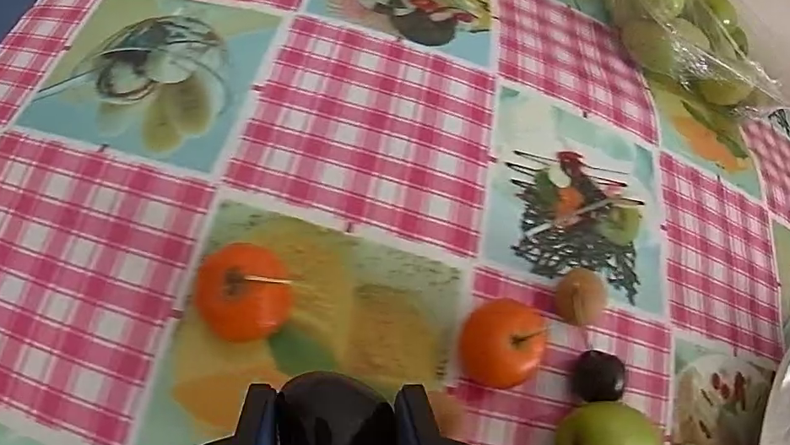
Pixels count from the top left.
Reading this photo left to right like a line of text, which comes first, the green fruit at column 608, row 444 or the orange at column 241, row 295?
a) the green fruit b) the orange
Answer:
b) the orange
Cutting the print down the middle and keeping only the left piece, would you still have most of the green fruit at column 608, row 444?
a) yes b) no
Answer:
b) no
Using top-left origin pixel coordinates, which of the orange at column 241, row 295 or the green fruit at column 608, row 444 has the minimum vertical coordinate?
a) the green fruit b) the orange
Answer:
b) the orange
